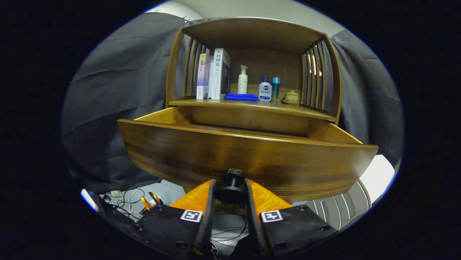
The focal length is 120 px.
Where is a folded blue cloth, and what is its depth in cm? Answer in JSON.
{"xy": [241, 96], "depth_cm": 46.7}
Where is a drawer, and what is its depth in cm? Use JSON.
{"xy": [248, 159], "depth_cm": 13.6}
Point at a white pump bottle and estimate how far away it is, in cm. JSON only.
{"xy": [243, 79], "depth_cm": 49.5}
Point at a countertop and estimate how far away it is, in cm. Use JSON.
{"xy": [252, 105], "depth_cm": 29.4}
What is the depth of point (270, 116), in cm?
40.1
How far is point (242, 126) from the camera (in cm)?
43.8
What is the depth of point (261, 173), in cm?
14.3
